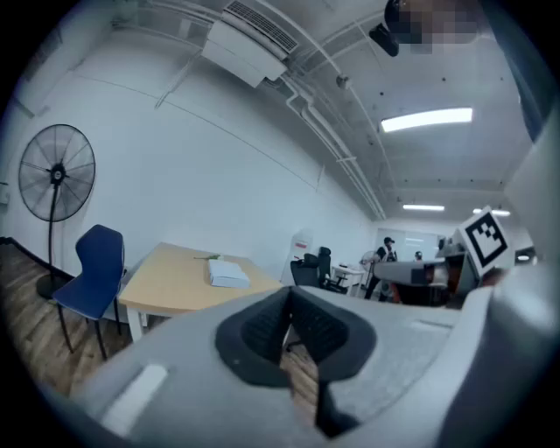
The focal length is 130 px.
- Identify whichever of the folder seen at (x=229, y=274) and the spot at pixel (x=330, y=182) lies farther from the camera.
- the spot at pixel (x=330, y=182)
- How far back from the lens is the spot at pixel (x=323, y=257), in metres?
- 2.611 metres
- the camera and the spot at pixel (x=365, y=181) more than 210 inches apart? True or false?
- false
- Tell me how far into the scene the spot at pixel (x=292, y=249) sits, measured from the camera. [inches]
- 83.0 inches
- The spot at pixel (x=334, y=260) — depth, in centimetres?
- 306.8 centimetres
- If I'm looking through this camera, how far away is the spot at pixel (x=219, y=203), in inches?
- 55.3 inches
